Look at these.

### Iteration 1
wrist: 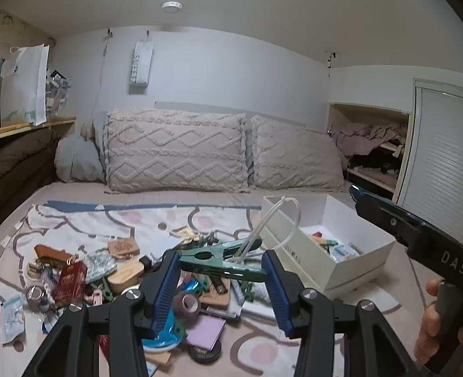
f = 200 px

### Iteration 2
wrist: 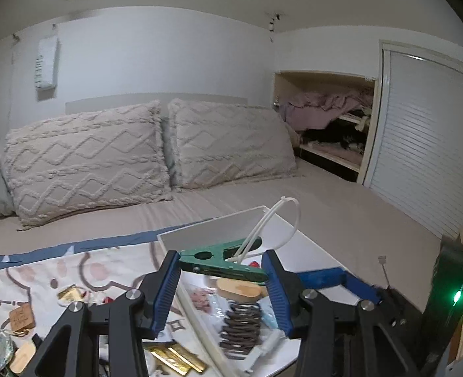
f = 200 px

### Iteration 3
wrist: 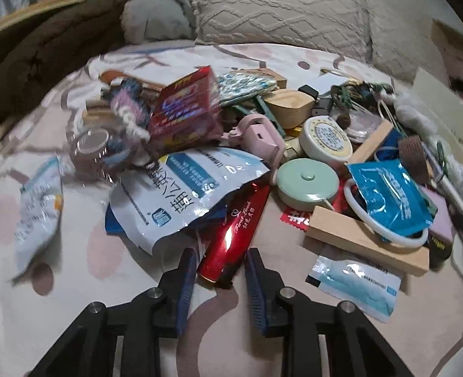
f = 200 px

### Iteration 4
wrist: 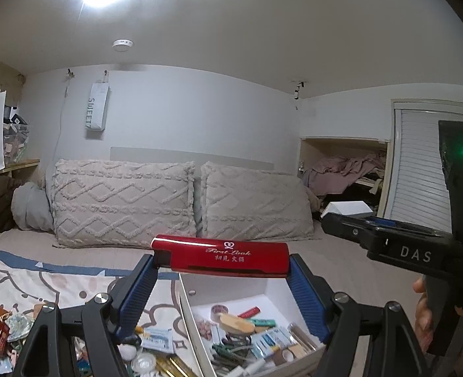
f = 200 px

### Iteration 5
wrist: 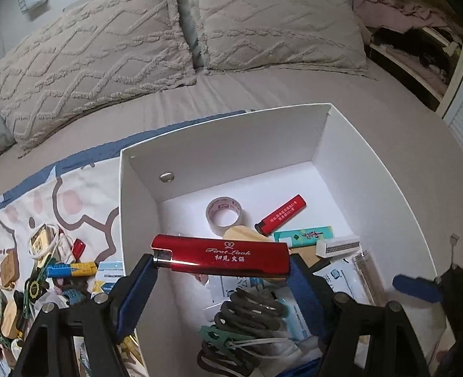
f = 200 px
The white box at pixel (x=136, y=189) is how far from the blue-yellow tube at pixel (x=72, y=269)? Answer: roughly 0.152 meters
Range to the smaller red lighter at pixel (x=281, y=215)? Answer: roughly 0.254 meters
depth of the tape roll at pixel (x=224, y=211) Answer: roughly 0.256 meters
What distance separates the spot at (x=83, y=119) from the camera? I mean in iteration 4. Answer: roughly 0.975 meters
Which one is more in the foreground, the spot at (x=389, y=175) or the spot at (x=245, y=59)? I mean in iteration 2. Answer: the spot at (x=389, y=175)
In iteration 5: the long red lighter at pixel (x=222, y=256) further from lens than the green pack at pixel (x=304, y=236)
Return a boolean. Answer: false
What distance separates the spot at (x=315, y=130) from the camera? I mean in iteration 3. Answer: roughly 0.161 meters
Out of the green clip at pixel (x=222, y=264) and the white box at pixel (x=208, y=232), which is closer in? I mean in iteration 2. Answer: the green clip
